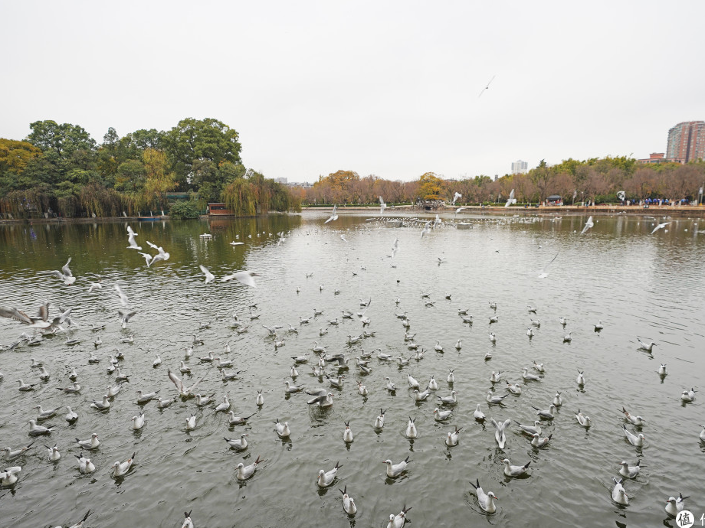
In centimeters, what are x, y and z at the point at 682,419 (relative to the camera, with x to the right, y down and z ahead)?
(881, 416, 957)

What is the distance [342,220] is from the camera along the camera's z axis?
7460 centimetres

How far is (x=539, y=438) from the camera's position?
8.66 metres

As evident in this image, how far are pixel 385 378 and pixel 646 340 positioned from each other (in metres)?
11.0

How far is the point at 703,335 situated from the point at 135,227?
64.5 meters

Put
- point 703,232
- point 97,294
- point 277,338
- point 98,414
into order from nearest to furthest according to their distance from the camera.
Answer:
point 98,414, point 277,338, point 97,294, point 703,232

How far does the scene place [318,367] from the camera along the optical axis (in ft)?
39.6

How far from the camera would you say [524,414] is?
9862 mm

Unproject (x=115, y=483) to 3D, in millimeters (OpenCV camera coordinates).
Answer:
(-5048, 4687, 7964)

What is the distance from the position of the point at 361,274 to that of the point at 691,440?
1886 cm

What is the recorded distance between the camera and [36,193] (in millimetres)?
63450

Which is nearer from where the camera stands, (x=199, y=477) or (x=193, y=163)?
(x=199, y=477)

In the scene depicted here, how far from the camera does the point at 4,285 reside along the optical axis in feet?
75.0

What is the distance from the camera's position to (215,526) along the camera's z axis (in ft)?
22.7

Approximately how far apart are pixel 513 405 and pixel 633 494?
3.22 meters

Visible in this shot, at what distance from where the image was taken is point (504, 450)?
862 cm

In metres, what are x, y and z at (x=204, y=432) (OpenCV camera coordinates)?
(-3.77, 4.32, 9.47)

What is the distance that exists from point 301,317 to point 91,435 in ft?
29.3

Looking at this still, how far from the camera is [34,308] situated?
18.4m

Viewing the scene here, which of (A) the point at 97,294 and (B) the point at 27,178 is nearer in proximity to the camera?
(A) the point at 97,294

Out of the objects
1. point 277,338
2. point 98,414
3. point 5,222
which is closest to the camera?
point 98,414

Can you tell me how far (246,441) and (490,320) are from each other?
11.5 meters

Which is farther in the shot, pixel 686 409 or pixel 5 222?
pixel 5 222
